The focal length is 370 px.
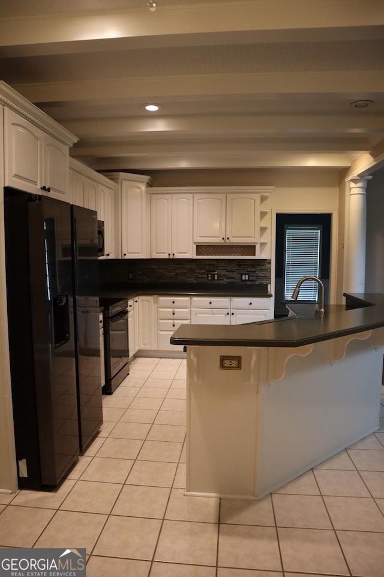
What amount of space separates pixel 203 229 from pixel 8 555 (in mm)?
4040

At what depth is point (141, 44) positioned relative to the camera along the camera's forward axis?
6.87 feet

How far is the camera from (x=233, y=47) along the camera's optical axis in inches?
88.7

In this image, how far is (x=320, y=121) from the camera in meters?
3.25

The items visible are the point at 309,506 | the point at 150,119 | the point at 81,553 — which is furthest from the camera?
the point at 150,119

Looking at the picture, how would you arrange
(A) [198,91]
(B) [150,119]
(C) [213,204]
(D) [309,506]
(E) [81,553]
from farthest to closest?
(C) [213,204], (B) [150,119], (A) [198,91], (D) [309,506], (E) [81,553]

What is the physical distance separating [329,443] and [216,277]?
319 cm

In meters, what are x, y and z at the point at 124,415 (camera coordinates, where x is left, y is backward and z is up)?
(0.61, -3.38, -1.14)

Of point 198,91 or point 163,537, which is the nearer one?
point 163,537

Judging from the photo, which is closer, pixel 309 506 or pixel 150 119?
pixel 309 506

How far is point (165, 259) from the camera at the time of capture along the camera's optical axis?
555cm

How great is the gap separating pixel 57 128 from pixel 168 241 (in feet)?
8.78

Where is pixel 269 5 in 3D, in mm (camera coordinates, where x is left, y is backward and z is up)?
(-395, -1896, 1435)

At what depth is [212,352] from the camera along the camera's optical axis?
2.12 metres

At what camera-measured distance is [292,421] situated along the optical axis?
2.34 m

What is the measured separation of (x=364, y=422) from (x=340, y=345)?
33.2 inches

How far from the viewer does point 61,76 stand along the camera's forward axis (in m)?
2.63

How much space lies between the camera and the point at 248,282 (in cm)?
546

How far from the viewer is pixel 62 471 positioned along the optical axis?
7.72 feet

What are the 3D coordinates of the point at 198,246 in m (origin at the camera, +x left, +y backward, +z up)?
(-0.10, -5.33, 0.60)

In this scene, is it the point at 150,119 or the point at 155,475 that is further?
the point at 150,119

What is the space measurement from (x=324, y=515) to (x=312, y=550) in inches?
11.3

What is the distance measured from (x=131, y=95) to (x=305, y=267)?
12.7ft
